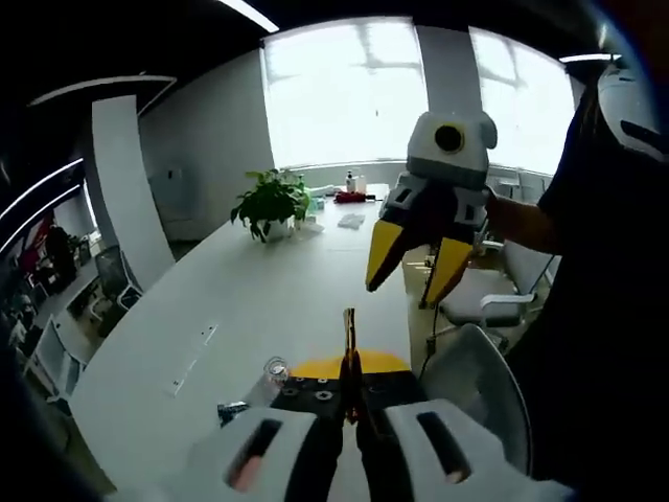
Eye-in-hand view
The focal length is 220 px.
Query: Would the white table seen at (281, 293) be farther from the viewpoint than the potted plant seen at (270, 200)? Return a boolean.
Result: false
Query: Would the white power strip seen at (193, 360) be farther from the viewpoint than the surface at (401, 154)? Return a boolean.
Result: false
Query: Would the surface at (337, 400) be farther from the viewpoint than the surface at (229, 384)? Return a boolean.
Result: false
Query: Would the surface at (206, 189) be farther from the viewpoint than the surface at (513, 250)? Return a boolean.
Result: true
